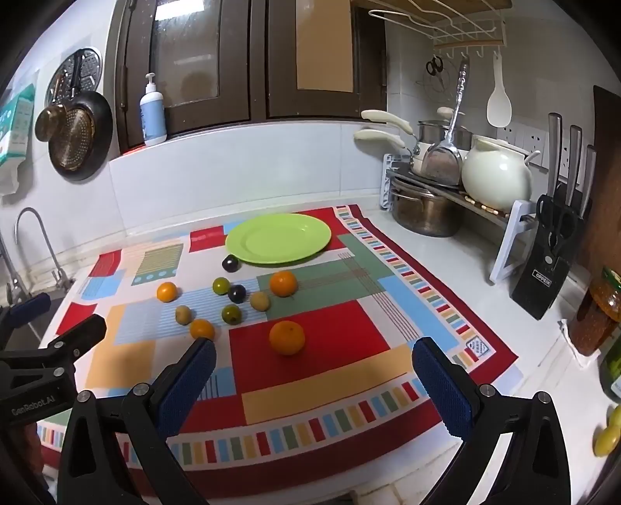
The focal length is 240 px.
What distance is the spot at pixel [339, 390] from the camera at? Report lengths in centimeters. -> around 22.5 centimeters
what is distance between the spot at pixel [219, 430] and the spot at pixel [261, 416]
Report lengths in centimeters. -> around 4.6 centimeters
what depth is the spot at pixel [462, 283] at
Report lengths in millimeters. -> around 370 millimeters
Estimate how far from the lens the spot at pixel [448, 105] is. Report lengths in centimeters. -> around 43.3 centimeters
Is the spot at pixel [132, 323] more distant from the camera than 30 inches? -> no
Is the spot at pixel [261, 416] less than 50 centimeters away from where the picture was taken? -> yes
